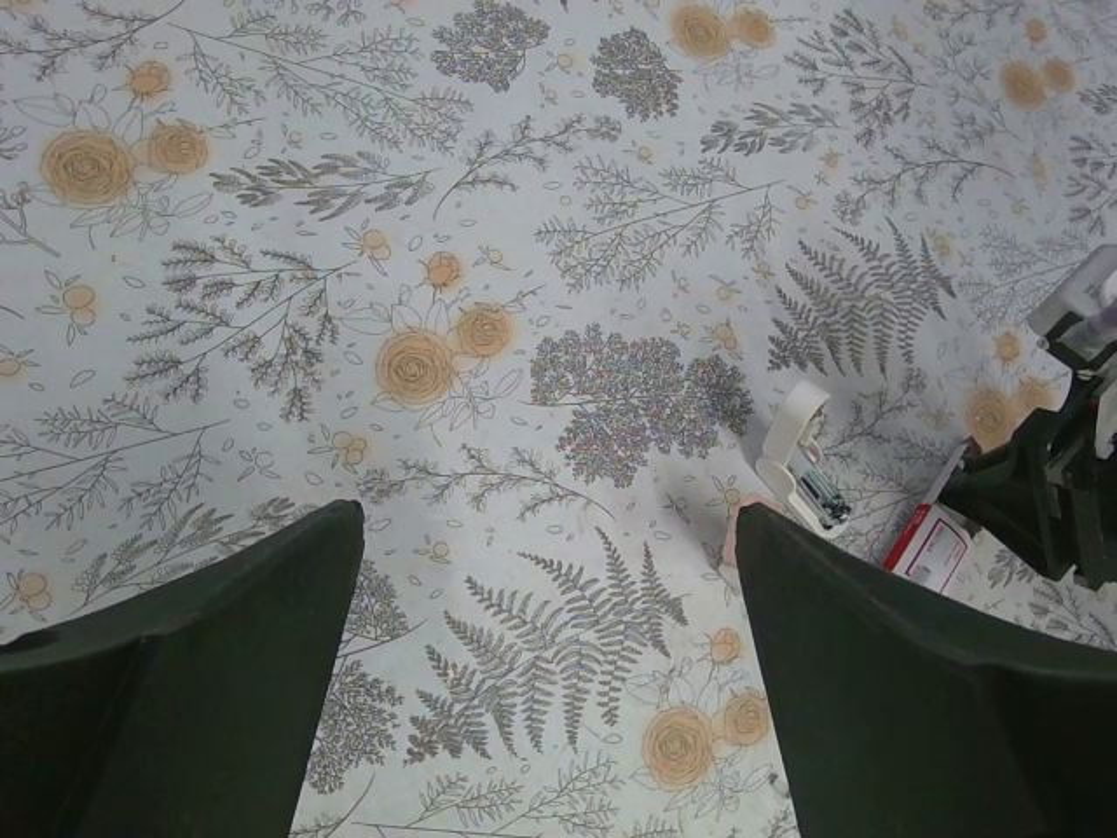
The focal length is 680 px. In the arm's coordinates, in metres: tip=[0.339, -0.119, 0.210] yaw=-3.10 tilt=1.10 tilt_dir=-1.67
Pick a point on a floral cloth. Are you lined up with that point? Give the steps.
Floral cloth: pixel (486, 269)
Going straight down, the gripper lands at: (447, 546)
Error right in the picture ≈ 0.015 m
Error up in the picture ≈ 0.147 m
Picture right, in the arm's axes = (cos(yaw), sin(yaw)) = (cos(-3.10), sin(-3.10)) = (-0.999, -0.042)
Picture up, in the arm's axes = (-sin(yaw), cos(yaw)) = (0.042, -0.999)
Move = error right * picture right + error up * picture up = 0.015 * (-0.999, -0.042) + 0.147 * (0.042, -0.999) = (-0.009, -0.147) m
Target = tip + move = (0.339, -0.119) + (-0.009, -0.147) = (0.330, -0.266) m
Distance to move = sqrt((-0.009)^2 + (-0.147)^2) = 0.147 m
Lined up (within 0.02 m)? 0.147 >= 0.02, so no
